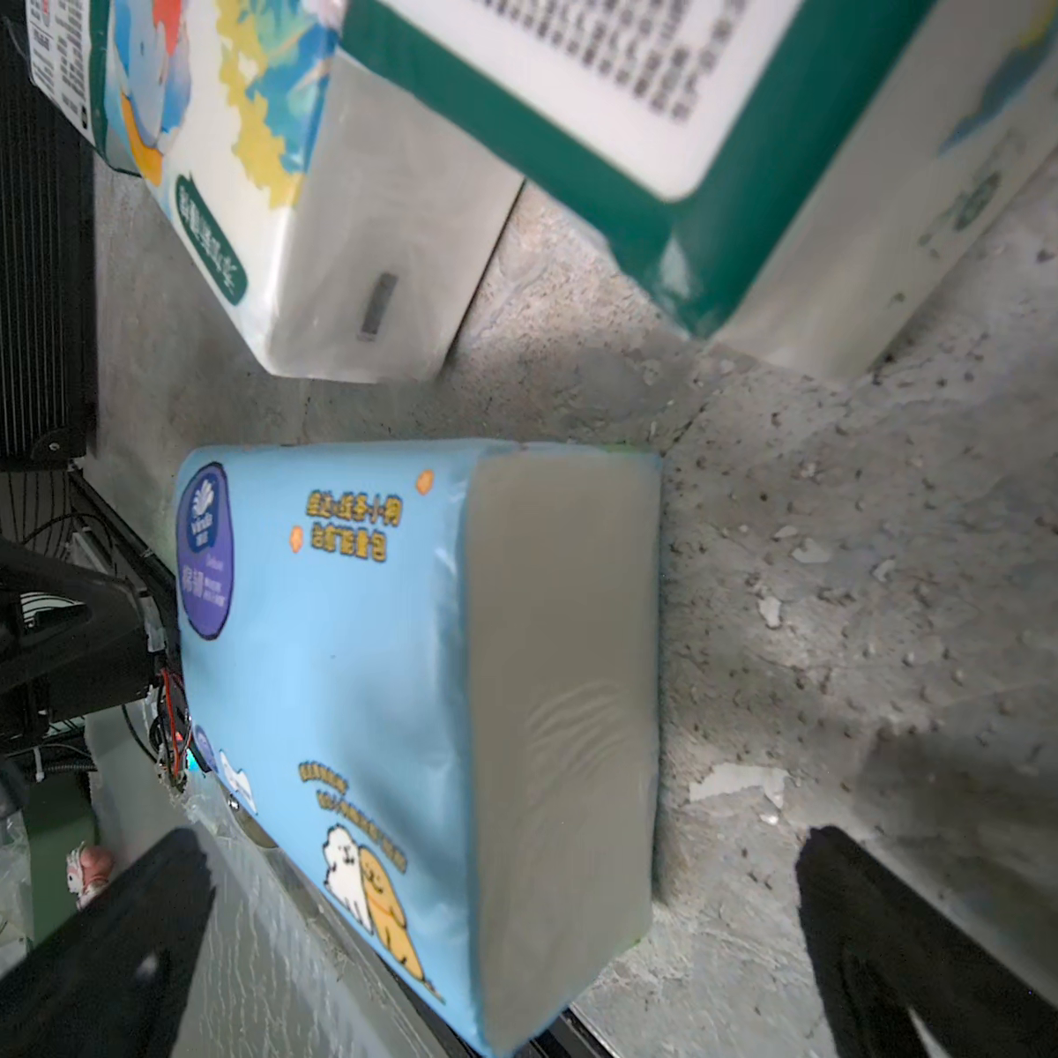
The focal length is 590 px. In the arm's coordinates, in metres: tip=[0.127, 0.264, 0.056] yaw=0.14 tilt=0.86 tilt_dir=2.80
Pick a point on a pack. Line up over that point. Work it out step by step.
Pack: pixel (407, 696)
Where the gripper would land: (538, 833)
Gap right in the image ≈ -0.017 m
Gap up in the image ≈ 0.022 m
Image right, in the arm's axes = (cos(yaw), sin(yaw)) = (cos(0.14), sin(0.14)) = (0.990, 0.140)
Image up, in the arm's axes = (-sin(yaw), cos(yaw)) = (-0.140, 0.990)
Move = gap right × image right + gap up × image up = -0.017 × (0.990, 0.140) + 0.022 × (-0.140, 0.990) = (-0.020, 0.019) m
Target = tip + move = (0.127, 0.264) + (-0.020, 0.019) = (0.107, 0.283) m
Length of the move = √((-0.020)² + 0.019²) = 0.028 m
Already lined up (within 0.02 m)? 0.028 ≥ 0.02, so no
